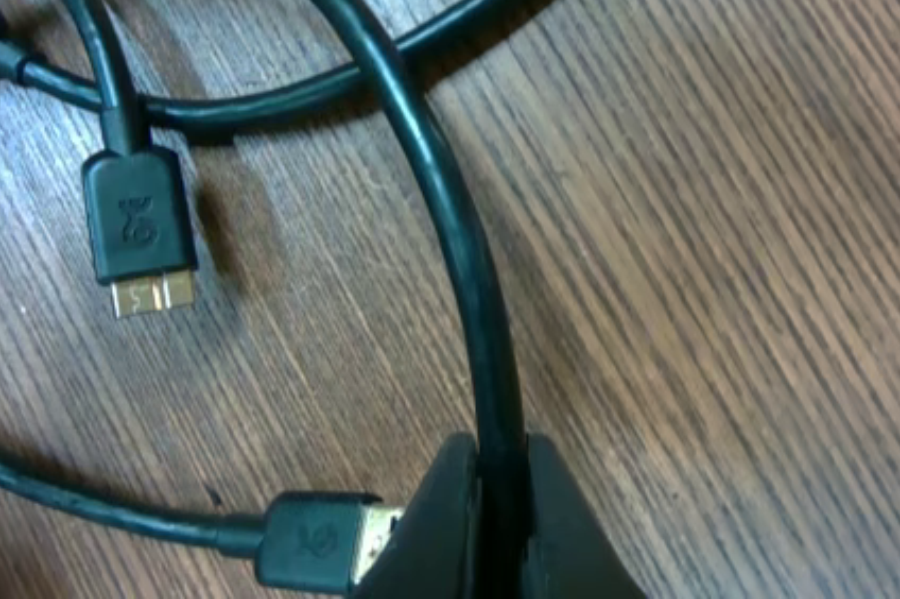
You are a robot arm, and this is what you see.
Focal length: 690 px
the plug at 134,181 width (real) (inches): 0.6
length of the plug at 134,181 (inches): 1.1
